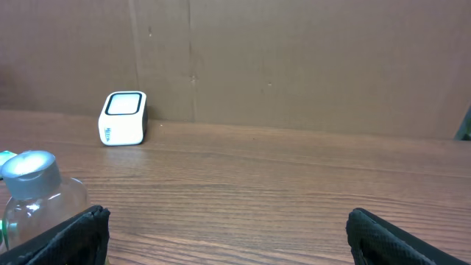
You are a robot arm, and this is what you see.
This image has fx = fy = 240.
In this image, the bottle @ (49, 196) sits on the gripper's left.
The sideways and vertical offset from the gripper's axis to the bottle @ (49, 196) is 14cm to the left and 5cm down.
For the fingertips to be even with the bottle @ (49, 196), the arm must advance 7cm.
